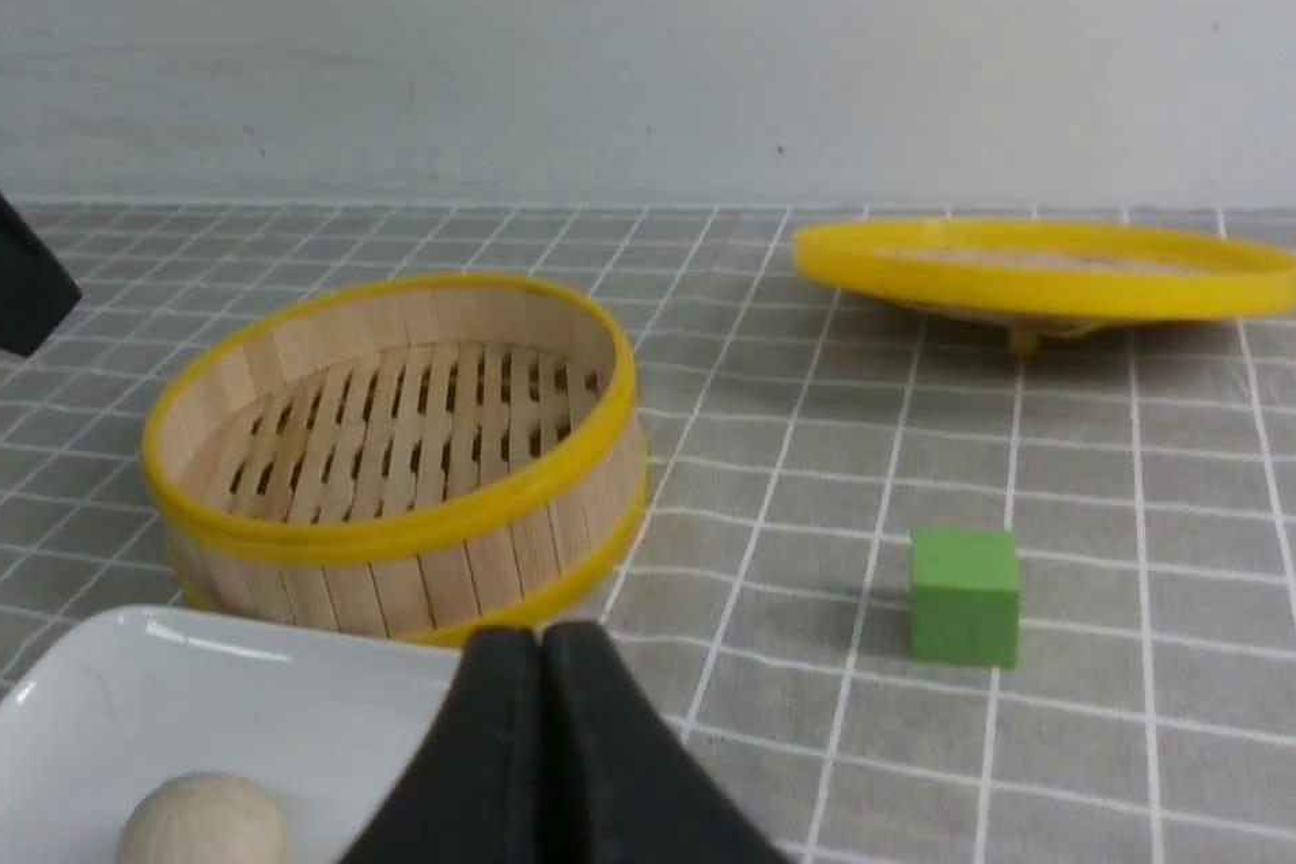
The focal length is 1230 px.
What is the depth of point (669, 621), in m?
0.479
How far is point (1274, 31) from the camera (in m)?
0.668
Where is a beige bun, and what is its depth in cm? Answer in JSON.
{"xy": [200, 819], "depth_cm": 37.1}
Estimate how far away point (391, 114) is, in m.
0.890
